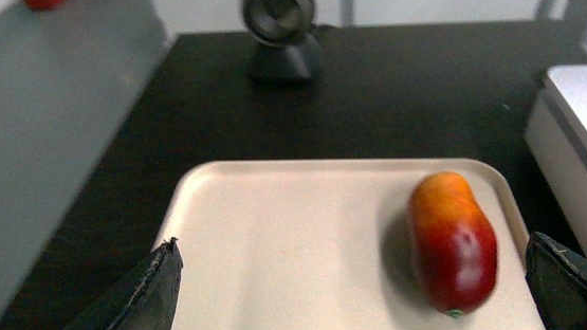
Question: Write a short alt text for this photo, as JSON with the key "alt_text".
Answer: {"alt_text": "A red and orange fruit-like object on a pale tray on a dark surface, with black gripper tips at the lower edges."}

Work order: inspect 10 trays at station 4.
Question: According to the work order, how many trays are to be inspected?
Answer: 10 trays

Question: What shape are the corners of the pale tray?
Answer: The tray's corners are rounded.

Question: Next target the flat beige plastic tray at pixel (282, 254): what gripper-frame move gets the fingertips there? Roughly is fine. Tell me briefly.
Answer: It needs 34mm to the left, 182mm down and 189mm forward.

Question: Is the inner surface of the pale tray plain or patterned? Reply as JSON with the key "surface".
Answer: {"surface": "plain"}

